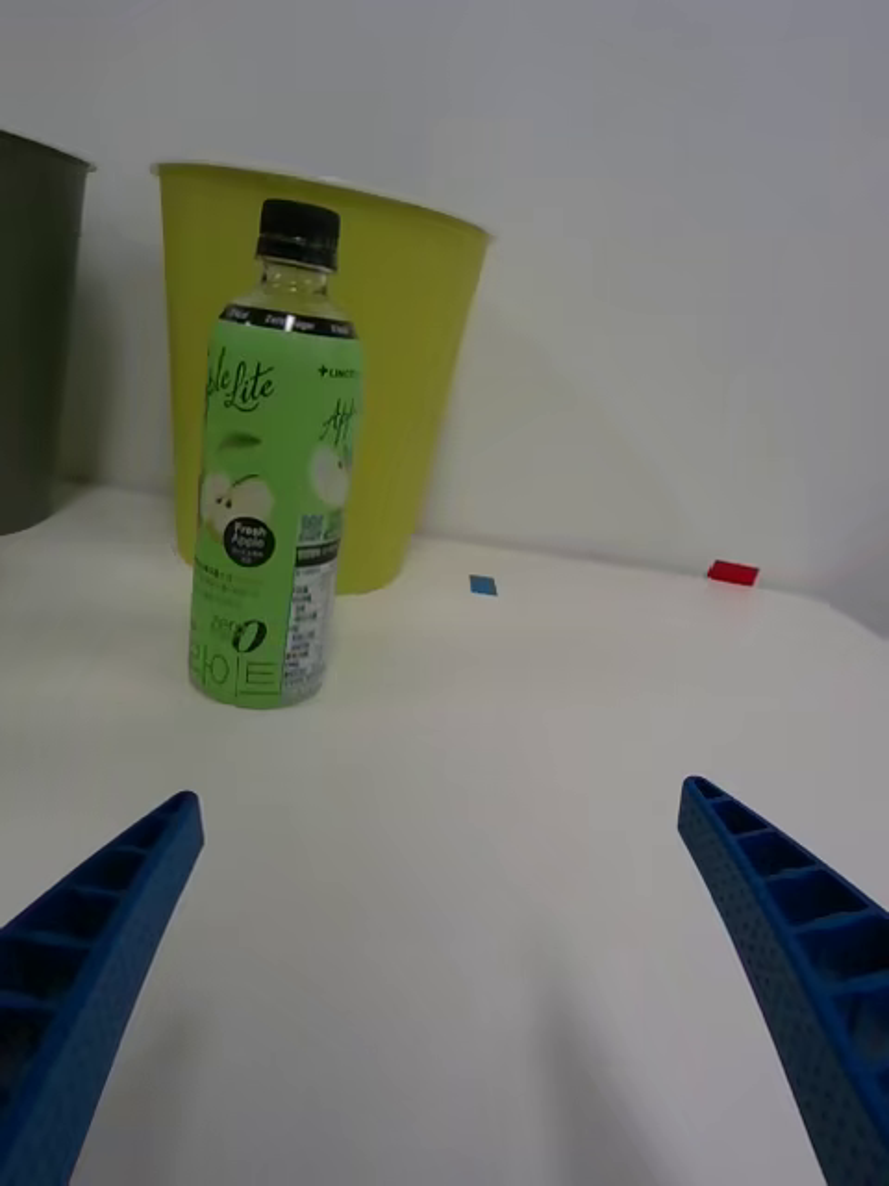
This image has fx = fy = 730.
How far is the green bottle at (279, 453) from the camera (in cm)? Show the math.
Real span: about 20.7 cm
Edge pixels: (262, 707), (296, 202)
Apparent span = sqrt((296 - 262)^2 + (707 - 202)^2) = 506 px
Distance from the camera = focal length * real span / apparent span = 730 * 20.7 / 506 = 29.9 cm
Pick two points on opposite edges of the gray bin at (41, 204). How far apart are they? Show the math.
Real span: about 22.8 cm
Edge pixels: (45, 147), (45, 516)
Apparent span = 516 - 147 = 369 px
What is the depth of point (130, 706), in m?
0.314
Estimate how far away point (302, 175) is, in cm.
52.7
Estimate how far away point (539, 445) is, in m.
0.617
